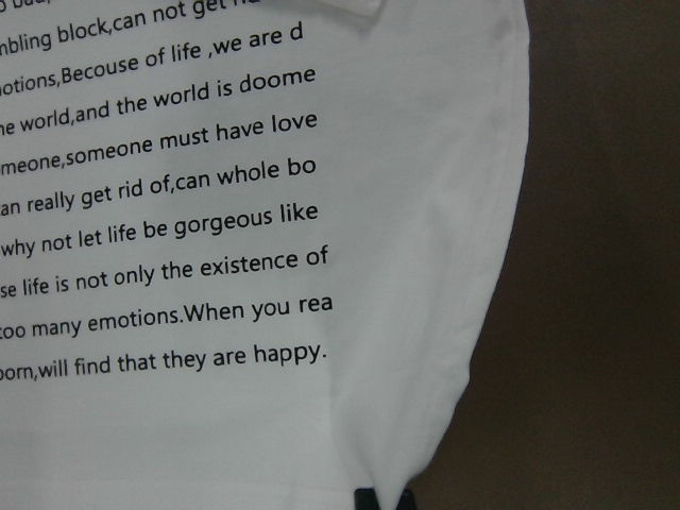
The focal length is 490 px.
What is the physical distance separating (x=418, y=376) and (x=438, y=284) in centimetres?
4.0

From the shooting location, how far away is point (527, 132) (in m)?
0.217

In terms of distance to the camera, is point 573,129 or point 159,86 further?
point 159,86

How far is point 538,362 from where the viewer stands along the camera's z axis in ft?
0.718

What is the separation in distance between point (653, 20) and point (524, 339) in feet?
0.498

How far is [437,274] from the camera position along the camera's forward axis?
214 mm

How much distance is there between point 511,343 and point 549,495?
68mm

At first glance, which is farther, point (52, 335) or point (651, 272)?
point (52, 335)

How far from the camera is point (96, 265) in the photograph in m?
0.258

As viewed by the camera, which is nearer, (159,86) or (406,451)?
(406,451)

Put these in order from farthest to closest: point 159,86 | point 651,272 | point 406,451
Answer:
point 159,86
point 651,272
point 406,451

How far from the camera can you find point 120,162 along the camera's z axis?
0.257 meters

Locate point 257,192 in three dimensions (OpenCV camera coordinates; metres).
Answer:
(-0.041, -0.030, 0.242)

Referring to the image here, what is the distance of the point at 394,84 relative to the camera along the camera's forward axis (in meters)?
0.231

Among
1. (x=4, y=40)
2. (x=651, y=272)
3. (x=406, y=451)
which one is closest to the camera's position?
(x=406, y=451)

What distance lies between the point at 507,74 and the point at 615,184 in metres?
0.068

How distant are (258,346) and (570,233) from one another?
0.153m

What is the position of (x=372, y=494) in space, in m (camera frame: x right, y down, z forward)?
(0.012, 0.092, 0.187)

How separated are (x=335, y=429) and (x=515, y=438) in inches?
3.19

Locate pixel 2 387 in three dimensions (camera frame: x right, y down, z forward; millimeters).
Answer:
(-183, 73, 265)

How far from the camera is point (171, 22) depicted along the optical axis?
0.255 metres

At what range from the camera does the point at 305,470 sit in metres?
0.230

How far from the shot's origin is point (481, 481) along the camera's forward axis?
0.728 ft
